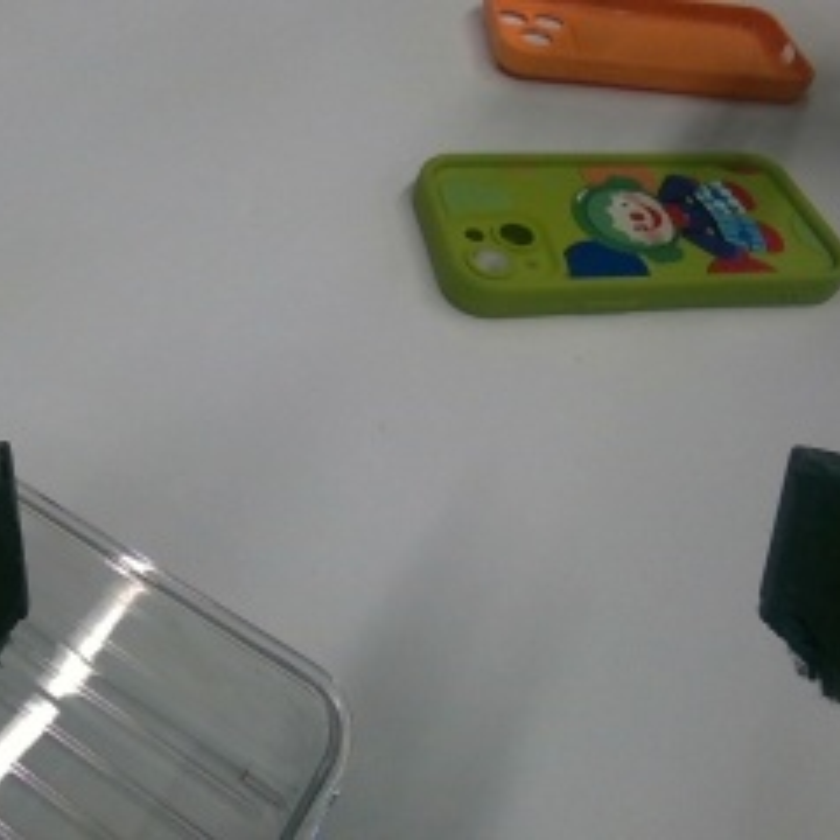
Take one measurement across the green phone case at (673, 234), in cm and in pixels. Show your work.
True span ≈ 15.1 cm
Edge pixels: (425, 234), (831, 234)
Apparent span = 831 - 425 = 406 px
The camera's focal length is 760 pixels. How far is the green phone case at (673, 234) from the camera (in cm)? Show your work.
Distance from the camera = focal length · true span / apparent span = 760 · 15.1 / 406 = 28.3 cm
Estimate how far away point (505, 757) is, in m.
0.169
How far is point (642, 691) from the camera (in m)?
0.180
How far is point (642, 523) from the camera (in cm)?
20.9
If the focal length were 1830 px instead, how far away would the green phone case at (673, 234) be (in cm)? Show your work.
Distance from the camera = focal length · true span / apparent span = 1830 · 15.1 / 406 = 68.1 cm
